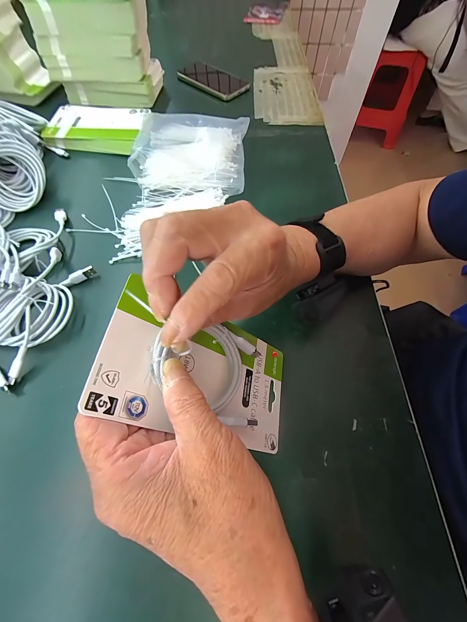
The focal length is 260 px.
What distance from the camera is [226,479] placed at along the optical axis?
0.419 feet

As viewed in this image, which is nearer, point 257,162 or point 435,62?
point 257,162

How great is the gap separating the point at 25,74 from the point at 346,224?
68.9 centimetres

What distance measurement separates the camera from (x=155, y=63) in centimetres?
50.9

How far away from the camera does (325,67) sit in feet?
3.50

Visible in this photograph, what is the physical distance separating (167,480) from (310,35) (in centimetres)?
145.2

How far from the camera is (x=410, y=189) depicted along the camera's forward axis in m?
0.30

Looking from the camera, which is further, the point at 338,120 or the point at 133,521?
the point at 338,120

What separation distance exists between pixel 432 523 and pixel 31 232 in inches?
21.27

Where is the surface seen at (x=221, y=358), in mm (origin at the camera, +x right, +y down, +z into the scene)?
(-10, 41, 224)

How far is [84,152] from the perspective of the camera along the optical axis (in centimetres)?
44.5

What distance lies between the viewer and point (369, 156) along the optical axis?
58.68 inches

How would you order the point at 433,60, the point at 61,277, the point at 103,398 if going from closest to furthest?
the point at 103,398 → the point at 61,277 → the point at 433,60

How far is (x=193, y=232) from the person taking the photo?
0.14 metres

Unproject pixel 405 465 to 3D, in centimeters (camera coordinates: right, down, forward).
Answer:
(15.5, 13.9, 23.5)

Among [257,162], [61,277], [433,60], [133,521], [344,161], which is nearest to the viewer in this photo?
[133,521]

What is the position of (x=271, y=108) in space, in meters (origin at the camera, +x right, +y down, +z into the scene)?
(0.073, -0.390, 0.502)

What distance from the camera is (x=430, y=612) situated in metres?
0.19

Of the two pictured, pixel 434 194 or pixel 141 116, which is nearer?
pixel 434 194

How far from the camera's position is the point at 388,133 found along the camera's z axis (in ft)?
4.83

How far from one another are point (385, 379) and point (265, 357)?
5.16 inches

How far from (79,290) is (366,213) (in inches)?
13.94

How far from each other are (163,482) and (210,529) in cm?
3.0
